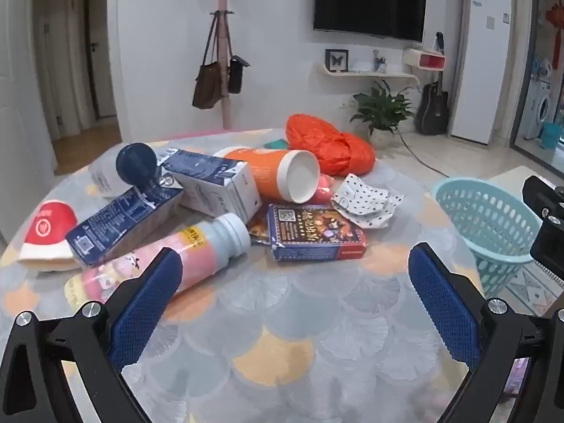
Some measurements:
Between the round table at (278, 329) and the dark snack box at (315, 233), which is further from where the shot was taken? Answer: The dark snack box
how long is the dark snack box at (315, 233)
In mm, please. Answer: About 88 mm
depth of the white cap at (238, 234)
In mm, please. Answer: About 229 mm
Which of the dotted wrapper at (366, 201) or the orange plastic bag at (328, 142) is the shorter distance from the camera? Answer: The dotted wrapper
